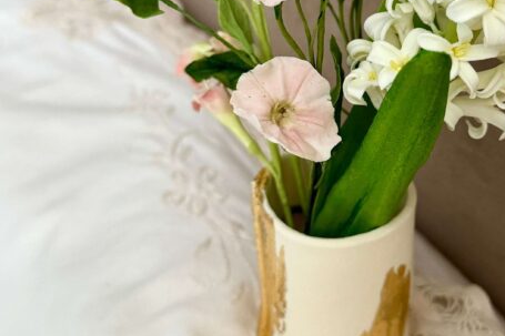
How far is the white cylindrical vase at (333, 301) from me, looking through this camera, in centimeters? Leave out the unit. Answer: 55.3
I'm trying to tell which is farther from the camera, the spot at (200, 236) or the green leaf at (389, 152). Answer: spot at (200, 236)
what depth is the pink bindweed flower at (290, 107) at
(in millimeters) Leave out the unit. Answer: 462
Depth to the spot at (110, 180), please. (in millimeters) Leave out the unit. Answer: 707
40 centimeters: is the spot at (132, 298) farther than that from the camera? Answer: Yes
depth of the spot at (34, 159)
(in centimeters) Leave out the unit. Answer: 71.3
